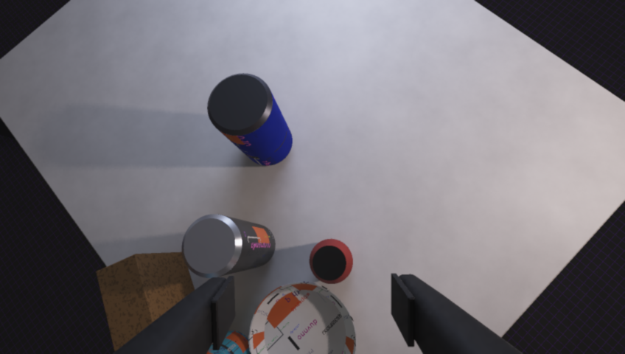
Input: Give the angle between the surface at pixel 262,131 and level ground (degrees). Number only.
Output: 90
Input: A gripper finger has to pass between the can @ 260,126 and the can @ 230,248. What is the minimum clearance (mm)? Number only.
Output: 76
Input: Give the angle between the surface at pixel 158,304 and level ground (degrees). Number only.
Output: 90
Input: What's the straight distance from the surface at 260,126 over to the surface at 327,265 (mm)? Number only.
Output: 143
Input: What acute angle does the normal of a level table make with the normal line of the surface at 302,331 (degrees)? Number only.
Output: 0
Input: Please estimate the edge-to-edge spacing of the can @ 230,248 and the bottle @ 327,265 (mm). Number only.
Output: 51
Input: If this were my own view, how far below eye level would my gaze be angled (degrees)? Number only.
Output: 76
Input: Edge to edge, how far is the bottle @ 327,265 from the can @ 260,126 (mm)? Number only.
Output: 118
